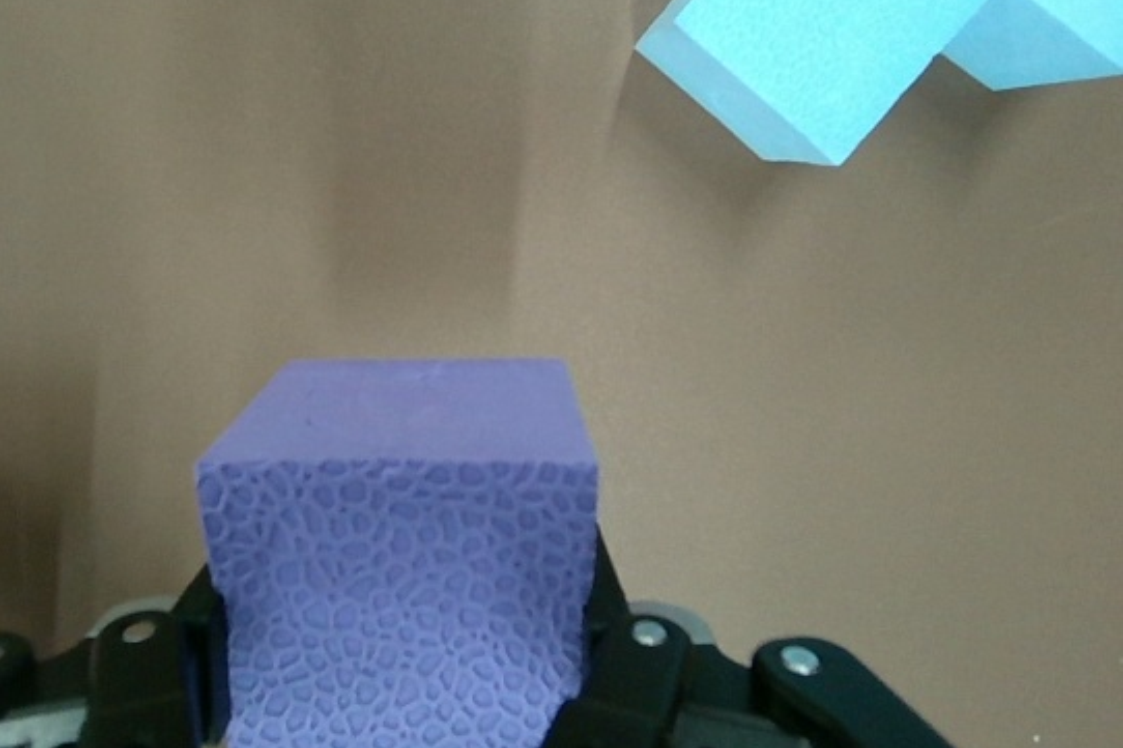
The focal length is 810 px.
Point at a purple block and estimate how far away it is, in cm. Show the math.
Pixel: (398, 510)
Edges: (210, 565), (591, 565)
Apparent span = 591 - 210 = 381 px
Physical span: about 6.0 cm
Depth = focal length * physical span / apparent span = 810 * 6.0 / 381 = 12.8 cm
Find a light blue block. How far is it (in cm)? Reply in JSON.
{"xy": [817, 13], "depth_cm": 20.8}
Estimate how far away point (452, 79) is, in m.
0.271
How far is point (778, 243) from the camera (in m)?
0.278
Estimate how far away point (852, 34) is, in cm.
20.8
